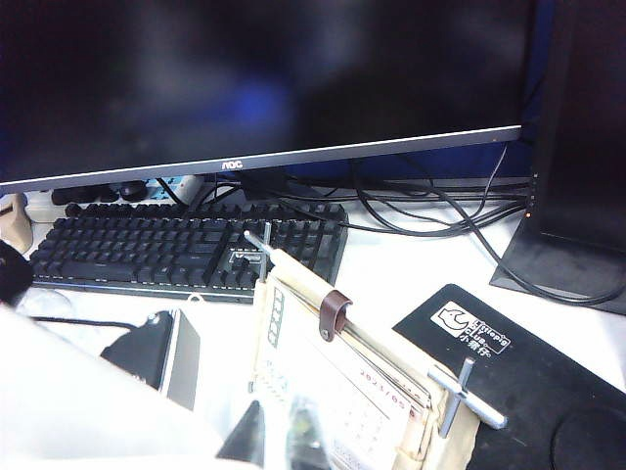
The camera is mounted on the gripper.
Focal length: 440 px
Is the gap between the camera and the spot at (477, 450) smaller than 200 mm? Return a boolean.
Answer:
False
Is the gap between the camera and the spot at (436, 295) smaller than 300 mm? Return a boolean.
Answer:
False
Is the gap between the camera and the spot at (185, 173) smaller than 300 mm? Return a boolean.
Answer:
False
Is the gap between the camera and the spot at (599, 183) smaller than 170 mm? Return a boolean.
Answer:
False
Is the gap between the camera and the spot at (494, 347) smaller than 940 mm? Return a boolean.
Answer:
True
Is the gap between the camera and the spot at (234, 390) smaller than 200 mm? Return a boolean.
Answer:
False
